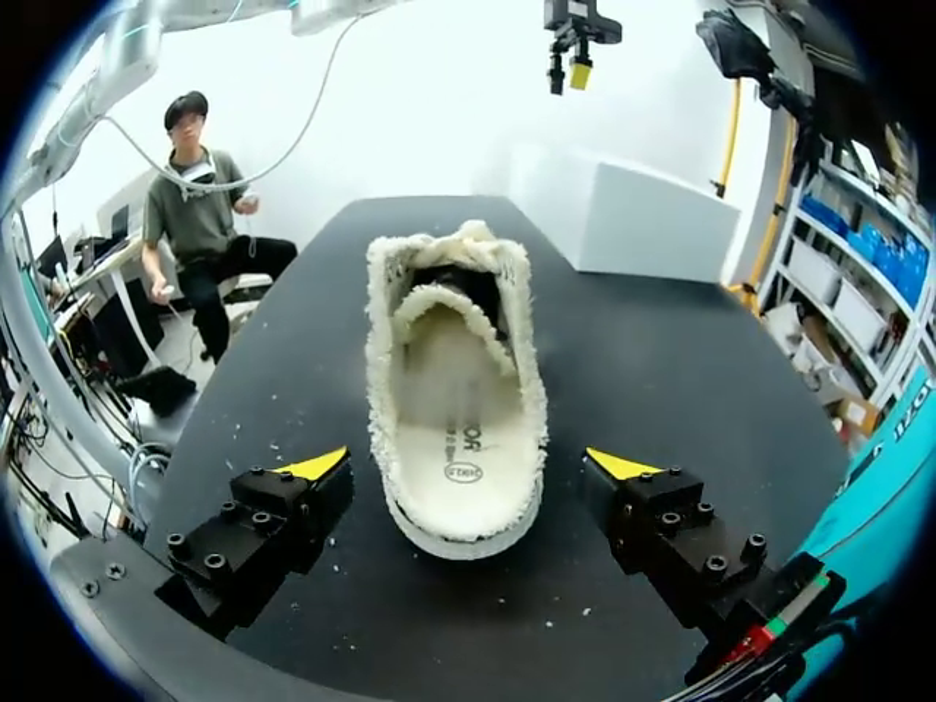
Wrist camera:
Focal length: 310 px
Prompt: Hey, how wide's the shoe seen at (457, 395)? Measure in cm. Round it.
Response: 8 centimeters

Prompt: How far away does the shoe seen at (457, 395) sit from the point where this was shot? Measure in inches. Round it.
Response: I'd say 7 inches.

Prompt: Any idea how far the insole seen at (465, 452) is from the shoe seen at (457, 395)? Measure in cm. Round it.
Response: Close to 4 centimeters.

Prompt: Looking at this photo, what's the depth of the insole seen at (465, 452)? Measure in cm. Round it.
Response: Roughly 15 centimeters.

